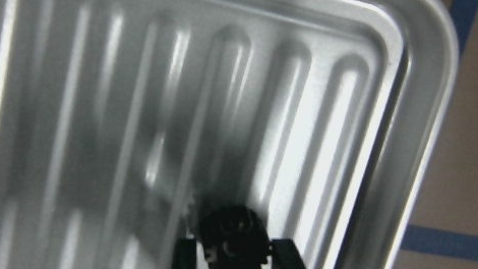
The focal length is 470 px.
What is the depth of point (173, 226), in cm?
15.8
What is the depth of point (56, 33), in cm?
13.9
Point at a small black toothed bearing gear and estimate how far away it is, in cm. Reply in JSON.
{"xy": [234, 237], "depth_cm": 14.8}
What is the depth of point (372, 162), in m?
0.164
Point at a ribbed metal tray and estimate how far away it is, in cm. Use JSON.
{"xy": [99, 59], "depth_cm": 14.2}
